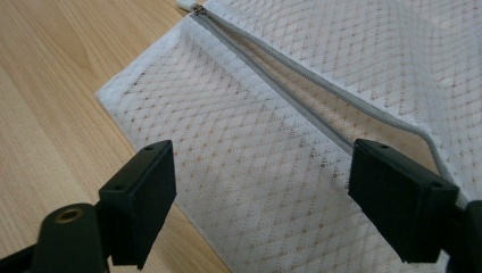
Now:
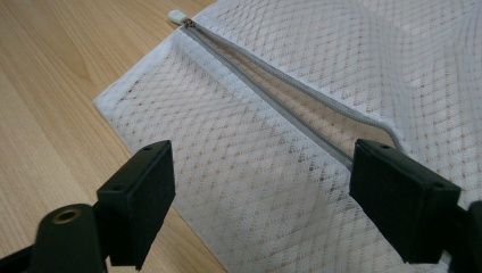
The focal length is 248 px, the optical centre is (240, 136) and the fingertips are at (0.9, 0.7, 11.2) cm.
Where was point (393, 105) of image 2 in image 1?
[429, 107]
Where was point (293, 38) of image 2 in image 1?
[315, 29]
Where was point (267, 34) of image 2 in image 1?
[287, 24]
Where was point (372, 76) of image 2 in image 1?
[404, 75]
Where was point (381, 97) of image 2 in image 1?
[415, 98]
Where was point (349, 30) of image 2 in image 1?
[376, 21]
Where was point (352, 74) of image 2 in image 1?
[382, 72]
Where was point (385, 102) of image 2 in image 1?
[420, 104]
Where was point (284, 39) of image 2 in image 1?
[306, 30]
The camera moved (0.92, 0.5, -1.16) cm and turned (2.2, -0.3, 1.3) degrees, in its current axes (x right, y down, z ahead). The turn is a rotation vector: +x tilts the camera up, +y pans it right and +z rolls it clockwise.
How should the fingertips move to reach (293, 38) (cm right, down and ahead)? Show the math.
Same point in image 1: (315, 29)
Lens distortion: small
Corrected for the turn = (315, 29) rotated by (-2.2, 0.3, -1.3) degrees = (313, 38)
Disparity in x = 313 - 293 = 20 px
Pixels from centre = 313 - 240 = 73 px
Depth = (focal length * move right - pixels from centre * move ahead) / disparity = (248 * 0.92 - 73 * (-1.16)) / 20 = (228.16 - (-84.68)) / 20 = 312.84 / 20 = 15.6 cm
Right of the camera = (x - centre x) * depth / focal length = (293 - 240) * 15.6 / 248 = 3.3 cm
Down from the camera = (y - centre y) * depth / focal length = (38 - 136) * 15.6 / 248 = -6.2 cm
Offset = (right, down, depth) - fingertips = (3.3, -6.2, 15.6) - (0.9, 0.7, 11.2) = (2.4, -6.9, 4.4) cm
If I closed now, would that point be between the fingertips? no
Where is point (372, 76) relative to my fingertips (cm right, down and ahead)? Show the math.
Same point in image 1: (404, 75)
Lens distortion: small
Corrected for the turn = (404, 75) rotated by (-2.2, 0.3, -1.3) degrees = (403, 81)
Disparity in x = 403 - 372 = 31 px
Pixels from centre = 403 - 240 = 163 px
Depth = (focal length * move right - pixels from centre * move ahead) / disparity = (248 * 0.92 - 163 * (-1.16)) / 31 = (228.16 - (-189.08)) / 31 = 417.24 / 31 = 13.5 cm
Right of the camera = (x - centre x) * depth / focal length = (372 - 240) * 13.5 / 248 = 7.2 cm
Down from the camera = (y - centre y) * depth / focal length = (76 - 136) * 13.5 / 248 = -3.3 cm
Offset = (right, down, depth) - fingertips = (7.2, -3.3, 13.5) - (0.9, 0.7, 11.2) = (6.3, -4.0, 2.3) cm
If I closed now, would that point be between the fingertips? no
